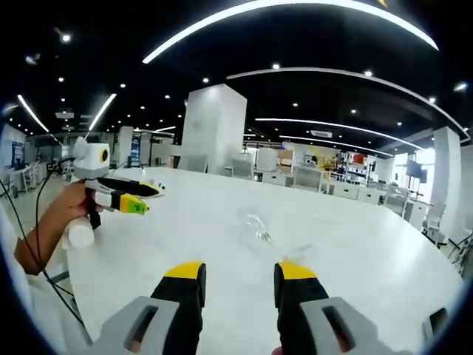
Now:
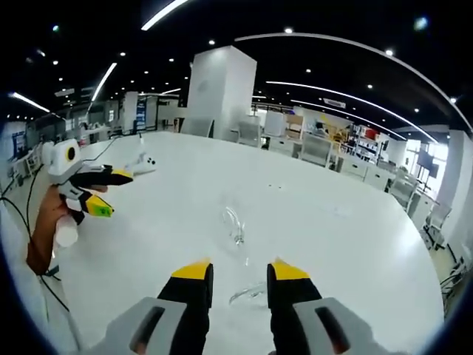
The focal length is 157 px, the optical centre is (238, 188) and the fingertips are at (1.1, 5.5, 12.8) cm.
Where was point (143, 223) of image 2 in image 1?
[156, 235]
